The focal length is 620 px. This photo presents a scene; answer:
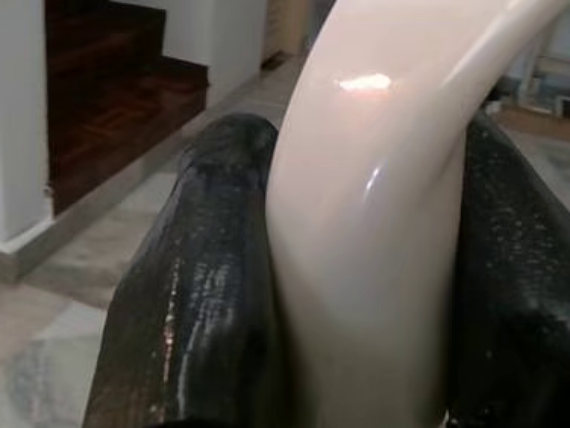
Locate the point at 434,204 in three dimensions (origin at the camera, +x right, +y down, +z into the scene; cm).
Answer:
(1.4, -0.1, 5.8)

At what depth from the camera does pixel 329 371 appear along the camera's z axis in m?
0.065

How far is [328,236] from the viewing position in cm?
5.9

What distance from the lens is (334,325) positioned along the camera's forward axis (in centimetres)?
6.3

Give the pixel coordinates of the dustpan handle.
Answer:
[419, 94]

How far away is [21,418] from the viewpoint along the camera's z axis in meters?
1.026

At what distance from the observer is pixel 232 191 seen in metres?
0.067

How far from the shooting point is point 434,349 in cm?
6.6

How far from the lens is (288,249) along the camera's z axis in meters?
0.062

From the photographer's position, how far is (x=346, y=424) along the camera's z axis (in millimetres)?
68
